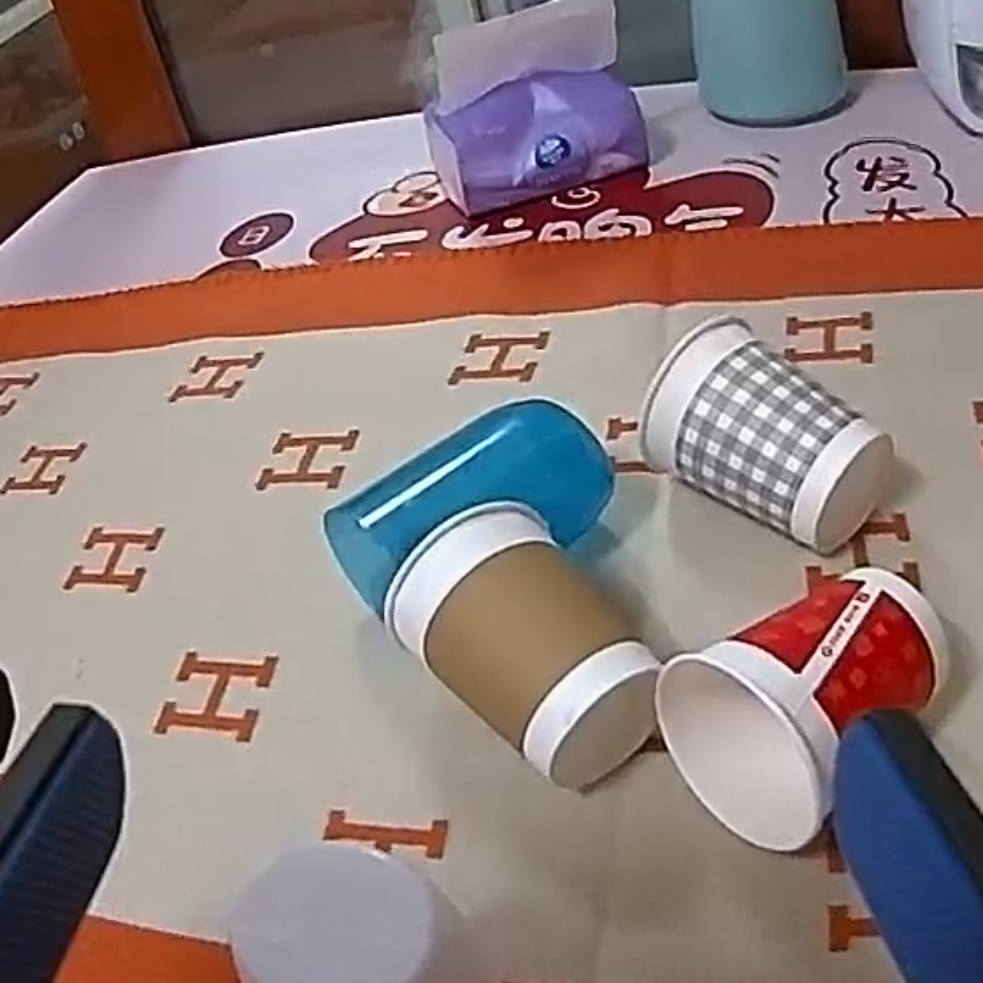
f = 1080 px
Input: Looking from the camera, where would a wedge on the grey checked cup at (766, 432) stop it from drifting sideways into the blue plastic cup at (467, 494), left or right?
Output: left
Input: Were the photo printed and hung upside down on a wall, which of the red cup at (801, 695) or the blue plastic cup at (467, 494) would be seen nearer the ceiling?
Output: the red cup
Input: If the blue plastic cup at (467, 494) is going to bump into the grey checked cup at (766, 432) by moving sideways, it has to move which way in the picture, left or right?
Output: right
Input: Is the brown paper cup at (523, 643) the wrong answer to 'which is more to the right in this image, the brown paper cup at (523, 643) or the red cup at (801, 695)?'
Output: yes
